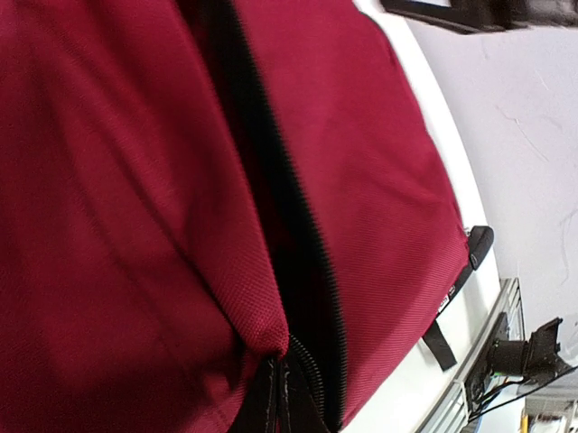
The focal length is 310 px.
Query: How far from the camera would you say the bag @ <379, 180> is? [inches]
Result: 5.7 inches.
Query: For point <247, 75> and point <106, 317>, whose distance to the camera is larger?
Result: Point <247, 75>.
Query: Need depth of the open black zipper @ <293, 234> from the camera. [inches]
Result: 4.3 inches.
